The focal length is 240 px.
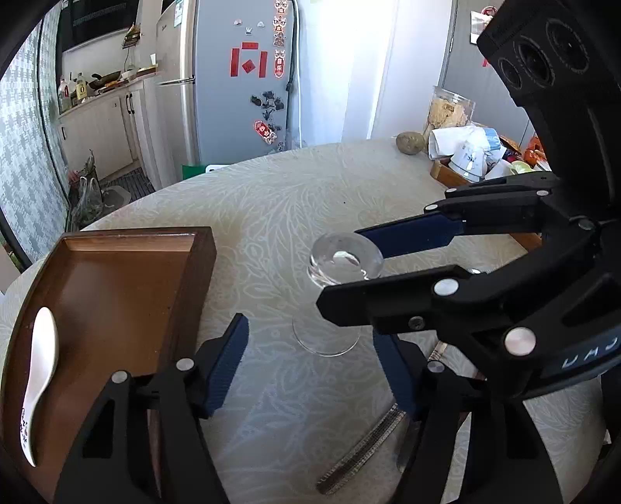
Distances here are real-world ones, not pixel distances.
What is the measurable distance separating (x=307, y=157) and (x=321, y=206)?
0.420 ft

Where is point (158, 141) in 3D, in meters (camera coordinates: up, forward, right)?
(0.524, 0.830, -0.682)

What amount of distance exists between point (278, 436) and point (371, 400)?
0.06 metres

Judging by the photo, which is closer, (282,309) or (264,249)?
(282,309)

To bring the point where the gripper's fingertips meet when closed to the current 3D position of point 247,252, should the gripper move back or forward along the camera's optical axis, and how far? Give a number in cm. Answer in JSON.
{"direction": "forward", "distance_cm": 5.7}

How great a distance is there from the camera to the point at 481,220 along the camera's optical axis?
9.2 cm

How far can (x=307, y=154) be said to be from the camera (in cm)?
33.9

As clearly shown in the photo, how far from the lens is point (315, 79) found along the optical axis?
26.53 inches

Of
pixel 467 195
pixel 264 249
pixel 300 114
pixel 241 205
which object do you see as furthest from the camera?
pixel 300 114

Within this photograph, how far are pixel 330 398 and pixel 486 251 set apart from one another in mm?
237

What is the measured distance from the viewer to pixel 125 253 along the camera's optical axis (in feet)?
0.52

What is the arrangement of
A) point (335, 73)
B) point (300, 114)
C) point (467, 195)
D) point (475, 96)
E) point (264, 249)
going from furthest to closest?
point (475, 96) → point (300, 114) → point (335, 73) → point (264, 249) → point (467, 195)

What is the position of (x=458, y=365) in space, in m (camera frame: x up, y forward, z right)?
(-0.076, 0.130, 0.105)

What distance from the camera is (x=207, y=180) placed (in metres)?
0.27

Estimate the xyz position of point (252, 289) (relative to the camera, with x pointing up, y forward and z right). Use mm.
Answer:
(-23, 164, -39)

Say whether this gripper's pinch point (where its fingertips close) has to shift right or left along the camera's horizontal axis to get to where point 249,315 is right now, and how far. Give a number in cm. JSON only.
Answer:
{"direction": "left", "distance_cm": 3.8}

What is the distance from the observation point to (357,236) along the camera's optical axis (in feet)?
0.36

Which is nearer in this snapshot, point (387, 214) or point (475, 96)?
point (387, 214)

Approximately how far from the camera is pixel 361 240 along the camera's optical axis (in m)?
0.11

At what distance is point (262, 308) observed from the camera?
0.15 m

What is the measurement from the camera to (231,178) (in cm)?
26.9

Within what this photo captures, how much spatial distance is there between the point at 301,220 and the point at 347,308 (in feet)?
0.49

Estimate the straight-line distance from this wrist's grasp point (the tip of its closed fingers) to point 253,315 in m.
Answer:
0.04

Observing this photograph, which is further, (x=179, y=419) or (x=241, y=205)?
(x=241, y=205)

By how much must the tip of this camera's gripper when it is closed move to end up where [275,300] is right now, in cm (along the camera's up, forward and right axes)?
(0.5, 2.9, -2.2)

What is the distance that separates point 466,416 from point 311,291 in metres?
0.14

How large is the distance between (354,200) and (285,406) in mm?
214
